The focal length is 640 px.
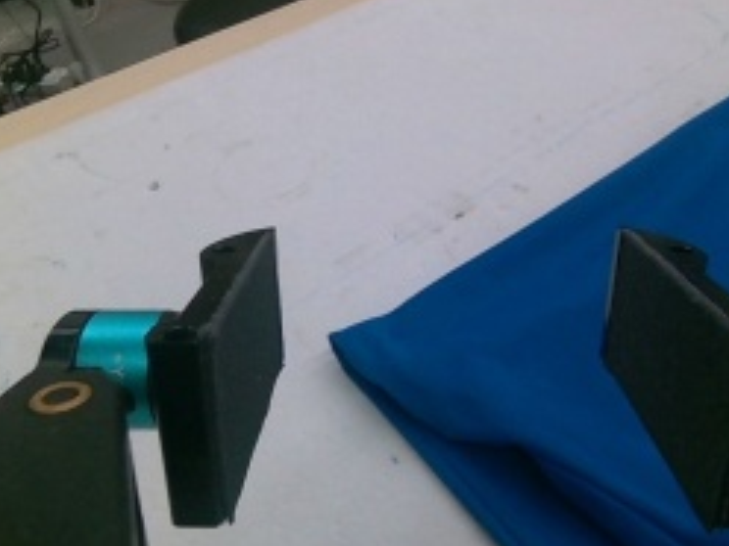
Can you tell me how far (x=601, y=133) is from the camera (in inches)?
12.04

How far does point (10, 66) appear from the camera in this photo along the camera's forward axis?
1.763 meters

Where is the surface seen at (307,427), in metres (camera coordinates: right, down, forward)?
(-0.019, 0.051, 0.213)

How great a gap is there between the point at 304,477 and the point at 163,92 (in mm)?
268

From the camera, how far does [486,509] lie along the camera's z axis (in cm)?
18.2

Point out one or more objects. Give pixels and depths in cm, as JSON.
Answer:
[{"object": "cloth", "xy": [545, 347], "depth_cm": 21.8}]

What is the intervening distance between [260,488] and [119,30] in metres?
2.118

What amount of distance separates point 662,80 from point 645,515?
0.815 ft

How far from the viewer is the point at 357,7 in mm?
436

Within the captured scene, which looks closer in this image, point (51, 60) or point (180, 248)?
point (180, 248)

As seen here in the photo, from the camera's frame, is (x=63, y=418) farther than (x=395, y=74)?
No

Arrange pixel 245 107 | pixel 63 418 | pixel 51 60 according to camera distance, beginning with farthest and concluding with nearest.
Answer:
pixel 51 60 → pixel 245 107 → pixel 63 418

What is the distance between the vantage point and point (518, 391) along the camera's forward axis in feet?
0.669

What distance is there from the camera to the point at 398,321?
0.755 ft

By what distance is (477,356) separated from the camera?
216mm

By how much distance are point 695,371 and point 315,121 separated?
11.12 inches

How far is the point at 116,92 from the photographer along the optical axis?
0.390 m

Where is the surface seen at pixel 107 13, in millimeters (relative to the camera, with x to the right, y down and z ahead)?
(-842, -854, 2115)
